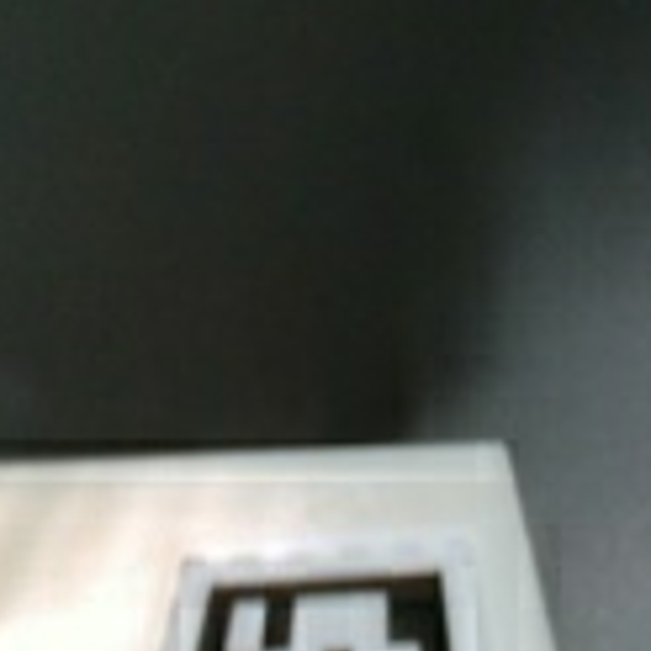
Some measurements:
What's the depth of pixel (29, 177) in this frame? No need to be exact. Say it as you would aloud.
four inches

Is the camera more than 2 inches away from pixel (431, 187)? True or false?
true

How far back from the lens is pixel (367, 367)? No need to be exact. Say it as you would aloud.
four inches

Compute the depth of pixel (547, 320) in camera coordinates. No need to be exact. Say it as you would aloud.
four inches

